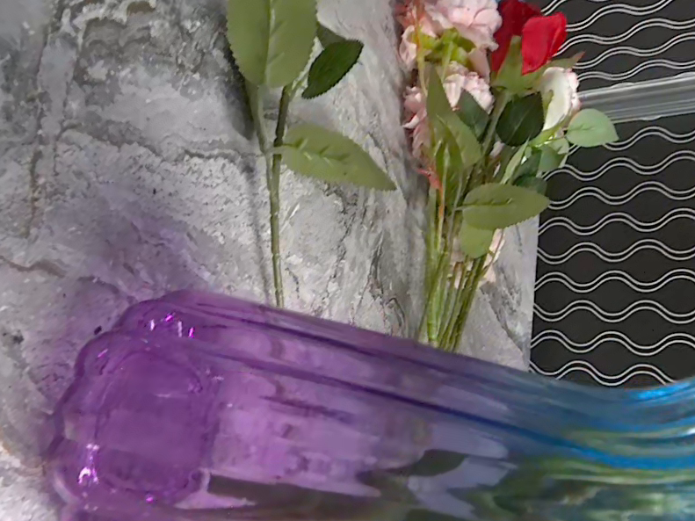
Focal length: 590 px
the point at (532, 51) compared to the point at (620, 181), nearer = point at (532, 51)
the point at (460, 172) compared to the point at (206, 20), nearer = point at (206, 20)
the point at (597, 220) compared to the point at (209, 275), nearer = point at (209, 275)
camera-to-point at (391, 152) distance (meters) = 0.443
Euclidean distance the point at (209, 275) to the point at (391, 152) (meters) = 0.213
